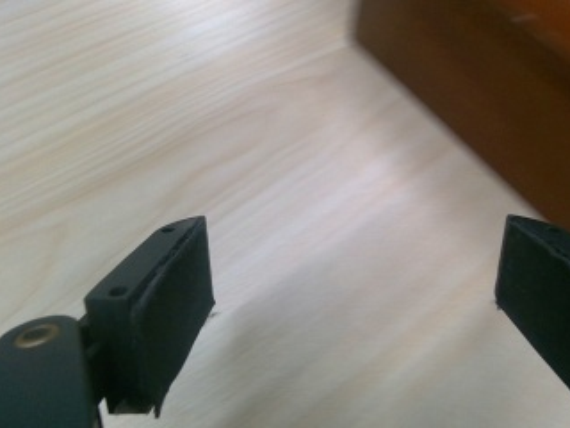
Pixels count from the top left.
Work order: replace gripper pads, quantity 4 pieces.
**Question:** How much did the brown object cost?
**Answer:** Can't tell from the photo.

**Question:** Which is closer to where the photo was taken from, point (558, 336) or point (328, 245)? Answer in JSON.
**Answer:** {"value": "point (558, 336)"}

**Question:** In this image, is point (464, 56) over 28 cm away from the camera? Answer in JSON.
**Answer:** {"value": false}

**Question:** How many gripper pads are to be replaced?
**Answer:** The work order says to replace 4 gripper pads.

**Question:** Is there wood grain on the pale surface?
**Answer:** Yes, the pale surface shows a wood grain pattern.

**Question:** From where the camera sits, does point (207, 36) lie nearer than the box wall at (542, 134)? Answer in JSON.
**Answer:** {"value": false}

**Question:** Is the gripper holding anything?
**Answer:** No, there is nothing between the gripper's jaws.

